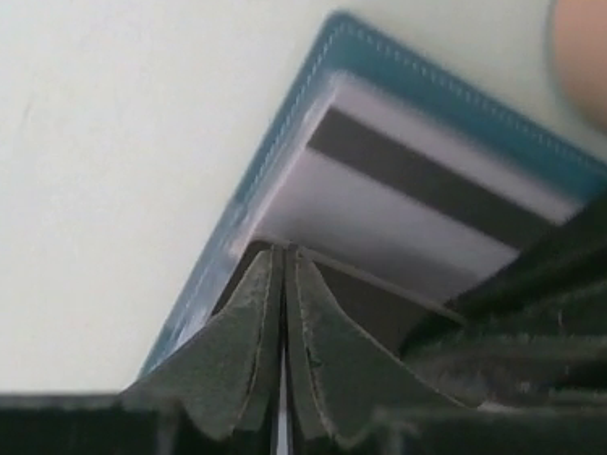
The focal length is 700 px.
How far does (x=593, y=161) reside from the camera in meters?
0.21

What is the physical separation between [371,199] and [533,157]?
0.165ft

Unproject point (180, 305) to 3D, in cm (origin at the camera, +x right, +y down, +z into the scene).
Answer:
(-3.5, 2.2, 20.0)

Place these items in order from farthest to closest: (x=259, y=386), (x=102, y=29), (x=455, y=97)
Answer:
(x=455, y=97)
(x=102, y=29)
(x=259, y=386)

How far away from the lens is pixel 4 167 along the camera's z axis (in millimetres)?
177

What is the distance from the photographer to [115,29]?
0.17 metres

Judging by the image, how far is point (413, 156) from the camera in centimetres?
18.7

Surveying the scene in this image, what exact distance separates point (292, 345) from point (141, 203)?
0.343 feet

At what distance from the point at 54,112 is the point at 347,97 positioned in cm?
7.5

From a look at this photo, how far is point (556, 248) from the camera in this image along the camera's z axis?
0.581ft

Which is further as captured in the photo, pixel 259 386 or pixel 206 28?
pixel 206 28

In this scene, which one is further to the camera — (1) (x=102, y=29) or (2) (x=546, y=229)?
(2) (x=546, y=229)

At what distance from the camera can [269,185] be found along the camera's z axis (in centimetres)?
18.9

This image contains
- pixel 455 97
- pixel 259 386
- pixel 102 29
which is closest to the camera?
pixel 259 386

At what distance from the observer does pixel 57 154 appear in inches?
7.05

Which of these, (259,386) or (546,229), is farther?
(546,229)

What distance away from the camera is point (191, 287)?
0.20 meters

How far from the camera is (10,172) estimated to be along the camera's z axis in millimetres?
178

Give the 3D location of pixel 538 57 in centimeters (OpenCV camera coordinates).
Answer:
(6.9, -5.0, 20.3)

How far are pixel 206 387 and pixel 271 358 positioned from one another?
14mm

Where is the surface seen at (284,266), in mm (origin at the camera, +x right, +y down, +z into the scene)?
(-4, 7, 133)

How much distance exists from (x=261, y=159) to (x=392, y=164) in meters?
0.04
